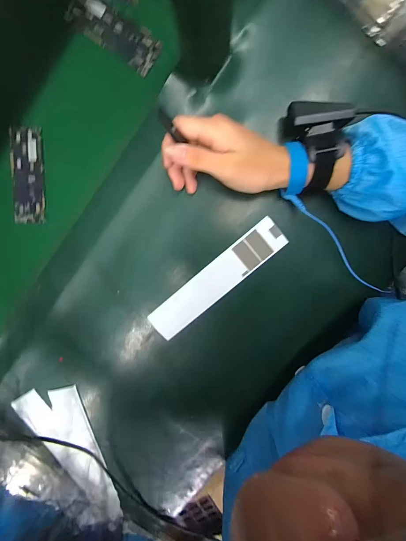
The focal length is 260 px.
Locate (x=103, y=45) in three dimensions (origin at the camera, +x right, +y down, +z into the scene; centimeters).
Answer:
(-12.6, -28.4, 32.8)

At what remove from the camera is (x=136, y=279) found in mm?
370

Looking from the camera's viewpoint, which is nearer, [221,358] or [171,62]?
[171,62]

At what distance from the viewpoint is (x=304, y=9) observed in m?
0.317

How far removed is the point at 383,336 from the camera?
265 mm

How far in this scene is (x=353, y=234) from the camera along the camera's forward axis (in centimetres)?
36.4

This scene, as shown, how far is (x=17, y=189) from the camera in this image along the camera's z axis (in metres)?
0.358

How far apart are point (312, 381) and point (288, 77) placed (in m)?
0.386

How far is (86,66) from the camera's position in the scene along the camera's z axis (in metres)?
0.336

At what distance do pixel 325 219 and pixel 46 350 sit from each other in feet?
1.435

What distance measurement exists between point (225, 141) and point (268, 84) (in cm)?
14.9

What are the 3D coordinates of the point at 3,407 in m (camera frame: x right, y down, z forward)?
(-0.305, 0.210, 0.398)

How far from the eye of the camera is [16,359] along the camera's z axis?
1.281ft

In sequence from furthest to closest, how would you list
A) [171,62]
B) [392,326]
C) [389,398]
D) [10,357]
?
1. [10,357]
2. [171,62]
3. [392,326]
4. [389,398]

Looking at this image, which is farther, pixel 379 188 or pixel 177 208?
pixel 177 208

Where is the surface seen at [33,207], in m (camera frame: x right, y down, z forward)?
(-0.234, -0.087, 0.360)

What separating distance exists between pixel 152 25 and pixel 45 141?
199 millimetres

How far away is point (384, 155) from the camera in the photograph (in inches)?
10.17

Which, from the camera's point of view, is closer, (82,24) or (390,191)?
(390,191)

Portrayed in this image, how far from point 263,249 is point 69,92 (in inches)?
12.99

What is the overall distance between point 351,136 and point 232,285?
0.219 meters

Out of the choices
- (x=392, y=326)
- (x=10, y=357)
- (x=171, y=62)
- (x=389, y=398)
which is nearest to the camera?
(x=389, y=398)

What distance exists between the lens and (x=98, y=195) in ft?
1.151
